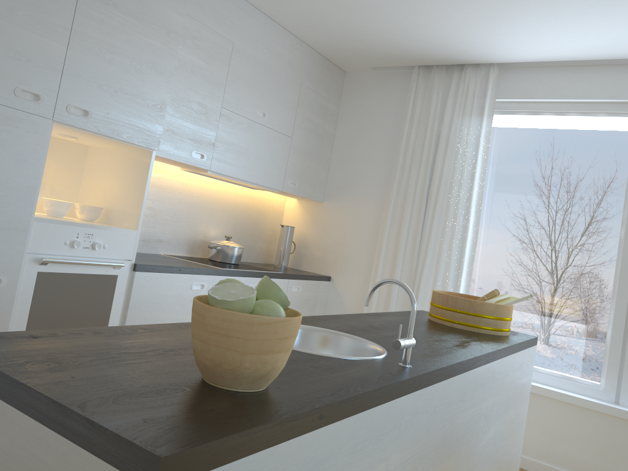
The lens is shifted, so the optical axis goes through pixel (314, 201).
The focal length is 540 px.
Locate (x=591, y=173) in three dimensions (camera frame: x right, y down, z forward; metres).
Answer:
(1.87, -0.18, 3.65)

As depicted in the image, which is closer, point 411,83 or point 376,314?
point 376,314

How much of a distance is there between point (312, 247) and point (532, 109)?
203 centimetres

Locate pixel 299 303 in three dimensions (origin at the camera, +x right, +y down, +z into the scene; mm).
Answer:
(-110, 782, 4136)

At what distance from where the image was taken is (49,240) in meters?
2.43

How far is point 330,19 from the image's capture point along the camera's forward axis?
3649mm

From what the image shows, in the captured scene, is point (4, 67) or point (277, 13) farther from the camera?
point (277, 13)

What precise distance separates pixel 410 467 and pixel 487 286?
2.74m

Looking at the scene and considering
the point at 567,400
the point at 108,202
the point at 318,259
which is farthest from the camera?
the point at 318,259

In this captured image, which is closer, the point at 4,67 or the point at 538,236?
the point at 4,67

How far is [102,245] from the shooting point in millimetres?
2654

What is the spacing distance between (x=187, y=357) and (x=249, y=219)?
11.0ft

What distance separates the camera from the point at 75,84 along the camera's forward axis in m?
2.43

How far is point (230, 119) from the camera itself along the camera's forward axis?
3574 millimetres

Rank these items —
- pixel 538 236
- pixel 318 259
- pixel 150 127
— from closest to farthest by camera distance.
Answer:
pixel 150 127
pixel 538 236
pixel 318 259

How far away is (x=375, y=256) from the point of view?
4232mm

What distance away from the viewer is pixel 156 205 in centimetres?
363

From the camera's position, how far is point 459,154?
3972 millimetres

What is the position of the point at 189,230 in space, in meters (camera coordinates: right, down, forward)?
(-0.90, 0.21, 3.91)

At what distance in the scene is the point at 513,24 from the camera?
10.7 ft

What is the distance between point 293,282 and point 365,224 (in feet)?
2.59

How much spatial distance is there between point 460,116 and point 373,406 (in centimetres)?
323

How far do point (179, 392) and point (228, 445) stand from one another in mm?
181
